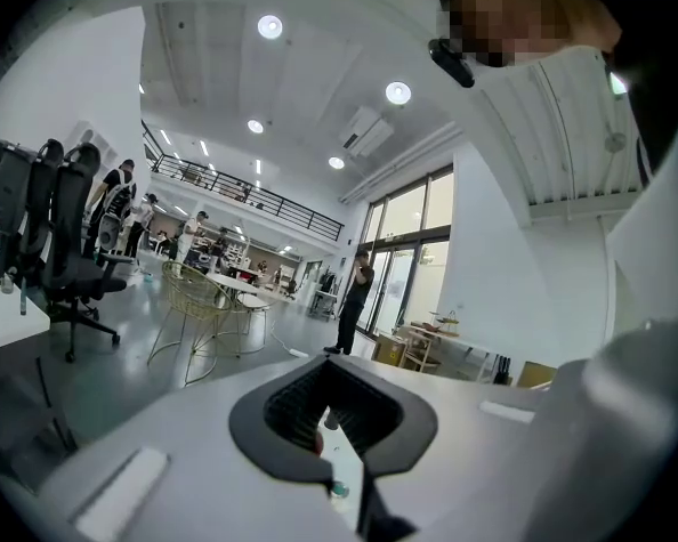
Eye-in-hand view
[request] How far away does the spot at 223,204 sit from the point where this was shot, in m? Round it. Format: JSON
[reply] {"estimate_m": 4.76}
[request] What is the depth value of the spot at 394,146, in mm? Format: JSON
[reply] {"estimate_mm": 4243}
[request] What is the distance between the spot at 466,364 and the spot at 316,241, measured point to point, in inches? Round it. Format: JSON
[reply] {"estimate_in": 220}
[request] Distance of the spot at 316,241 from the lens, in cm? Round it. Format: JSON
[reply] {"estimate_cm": 624}
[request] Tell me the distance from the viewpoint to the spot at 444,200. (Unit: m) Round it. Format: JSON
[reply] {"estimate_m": 3.40}
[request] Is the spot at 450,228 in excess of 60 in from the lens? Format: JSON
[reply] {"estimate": true}
